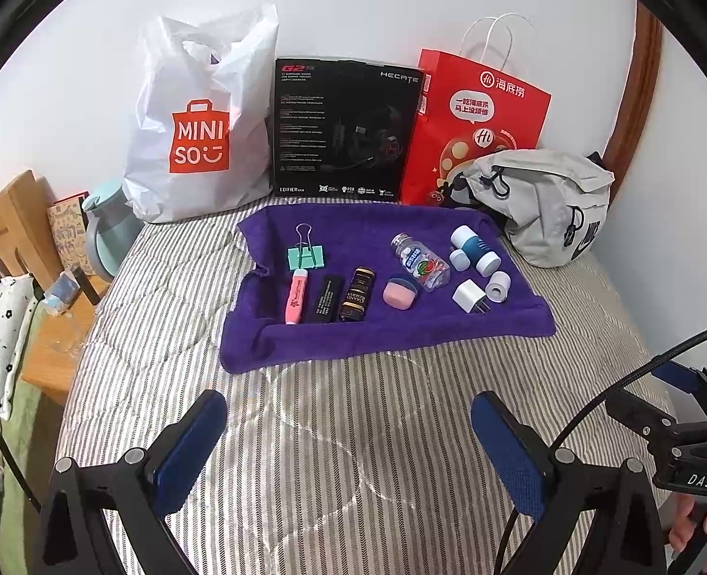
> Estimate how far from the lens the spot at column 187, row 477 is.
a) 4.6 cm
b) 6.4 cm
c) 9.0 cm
b)
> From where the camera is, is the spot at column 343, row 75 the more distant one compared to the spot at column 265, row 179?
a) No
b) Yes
a)
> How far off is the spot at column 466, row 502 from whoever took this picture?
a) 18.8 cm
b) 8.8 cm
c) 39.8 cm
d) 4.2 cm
a)
